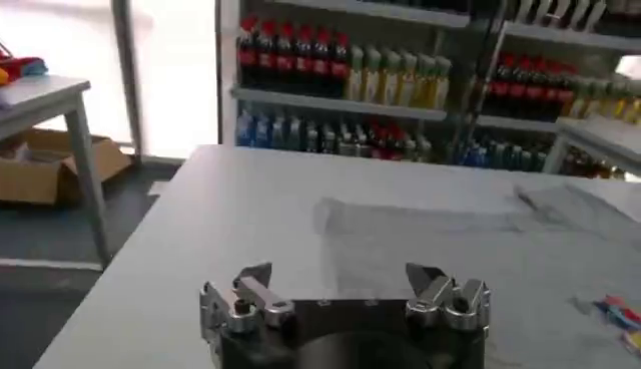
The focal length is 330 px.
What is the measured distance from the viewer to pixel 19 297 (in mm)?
1145

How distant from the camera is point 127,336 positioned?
0.260 m

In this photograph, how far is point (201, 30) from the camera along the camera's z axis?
172.2 centimetres

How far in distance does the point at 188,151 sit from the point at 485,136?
165.7 centimetres

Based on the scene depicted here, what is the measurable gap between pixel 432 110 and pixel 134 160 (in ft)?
5.665

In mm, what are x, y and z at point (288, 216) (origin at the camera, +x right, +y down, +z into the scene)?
(-43, 36, 440)

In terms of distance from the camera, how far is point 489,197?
0.564 m

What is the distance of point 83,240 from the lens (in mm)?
1426

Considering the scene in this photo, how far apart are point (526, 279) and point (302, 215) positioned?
0.280 meters

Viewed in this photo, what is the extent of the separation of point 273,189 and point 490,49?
105.7 centimetres

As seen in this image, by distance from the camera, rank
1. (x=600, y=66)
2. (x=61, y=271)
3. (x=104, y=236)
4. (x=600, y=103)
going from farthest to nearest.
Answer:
(x=600, y=66)
(x=600, y=103)
(x=61, y=271)
(x=104, y=236)

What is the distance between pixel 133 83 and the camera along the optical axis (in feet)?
5.933

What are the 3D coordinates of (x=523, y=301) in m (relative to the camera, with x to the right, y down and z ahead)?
(0.214, 0.119, 0.347)

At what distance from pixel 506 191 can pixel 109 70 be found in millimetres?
2050

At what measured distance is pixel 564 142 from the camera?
1.269 meters

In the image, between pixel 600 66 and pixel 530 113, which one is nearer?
pixel 530 113

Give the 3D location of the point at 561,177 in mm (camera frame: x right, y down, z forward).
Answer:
(502, -23, 686)

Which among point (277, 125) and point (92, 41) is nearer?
point (277, 125)

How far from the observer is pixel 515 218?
0.509 metres

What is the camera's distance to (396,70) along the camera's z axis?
131.2cm

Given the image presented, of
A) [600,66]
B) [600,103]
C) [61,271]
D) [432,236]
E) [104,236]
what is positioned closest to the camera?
[432,236]

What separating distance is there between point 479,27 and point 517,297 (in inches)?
45.23

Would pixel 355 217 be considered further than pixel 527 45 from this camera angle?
No
